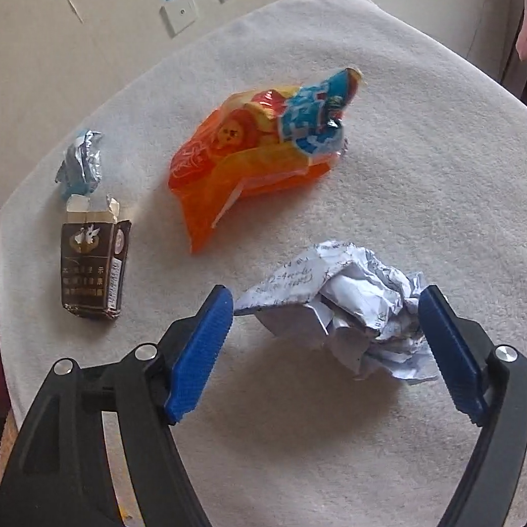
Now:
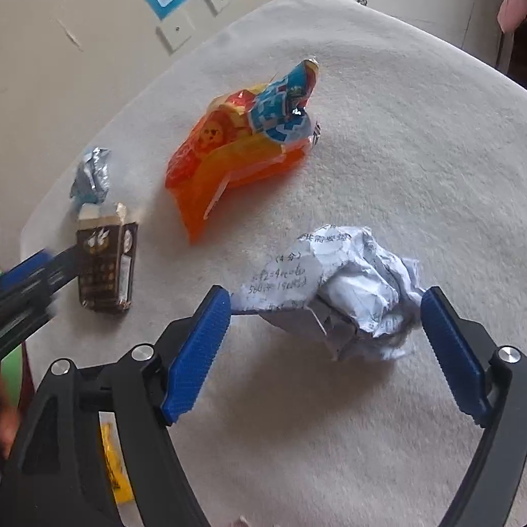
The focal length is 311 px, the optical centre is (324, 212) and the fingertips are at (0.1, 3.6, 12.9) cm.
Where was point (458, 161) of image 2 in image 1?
[485, 194]
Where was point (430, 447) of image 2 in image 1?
[439, 475]
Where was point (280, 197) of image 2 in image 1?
[298, 213]
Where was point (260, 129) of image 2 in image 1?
[289, 138]
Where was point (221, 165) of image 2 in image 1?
[239, 172]
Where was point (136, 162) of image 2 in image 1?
[132, 152]
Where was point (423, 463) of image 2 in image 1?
[431, 490]
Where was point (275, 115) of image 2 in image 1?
[307, 125]
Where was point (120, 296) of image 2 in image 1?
[108, 304]
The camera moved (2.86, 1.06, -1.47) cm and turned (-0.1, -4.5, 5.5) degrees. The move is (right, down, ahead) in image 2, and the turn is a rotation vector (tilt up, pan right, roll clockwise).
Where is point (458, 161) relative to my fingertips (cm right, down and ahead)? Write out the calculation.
Match in image 1: (485, 194)
Lens distortion: too large to triangulate
Depth by eye ≈ 18.8 cm
Right of the camera ≈ 8.7 cm
Down from the camera ≈ -3.3 cm
From the fingertips = (right, down, depth) - fingertips = (8.7, -3.3, 18.8) - (0.1, 3.6, 12.9) = (8.6, -6.9, 5.9) cm
Is that point where the fingertips would close? no
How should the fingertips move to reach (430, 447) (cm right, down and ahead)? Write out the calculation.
Match in image 1: (439, 475)
Lens distortion: too large to triangulate
Depth by eye ≈ 12.3 cm
Right of the camera ≈ 5.6 cm
Down from the camera ≈ 12.5 cm
From the fingertips = (right, down, depth) - fingertips = (5.6, 12.5, 12.3) - (0.1, 3.6, 12.9) = (5.5, 8.9, -0.6) cm
Is that point where the fingertips would close? no
